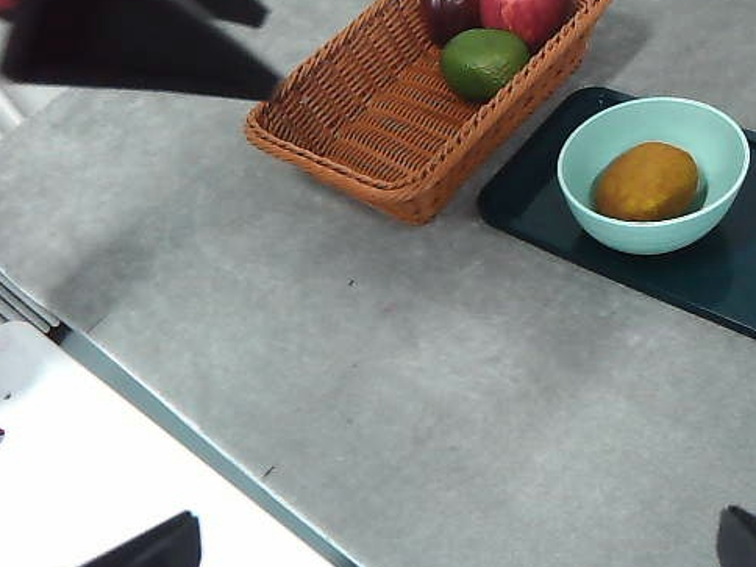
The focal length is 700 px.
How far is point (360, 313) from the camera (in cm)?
51.3
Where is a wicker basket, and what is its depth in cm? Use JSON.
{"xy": [369, 117], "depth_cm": 61.9}
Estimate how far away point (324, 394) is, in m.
0.479
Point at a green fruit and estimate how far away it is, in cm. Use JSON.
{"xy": [483, 58], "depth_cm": 55.3}
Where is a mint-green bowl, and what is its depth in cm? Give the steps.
Position in the image: (691, 125)
Edge pixels: (572, 210), (743, 133)
Apparent size = sqrt((743 - 572)^2 + (210 - 133)^2) = 188 px
True size ≈ 12.0 cm
Depth = focal length * true size / apparent size = 700 * 12.0 / 188 = 44.7 cm
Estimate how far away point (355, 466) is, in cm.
44.4
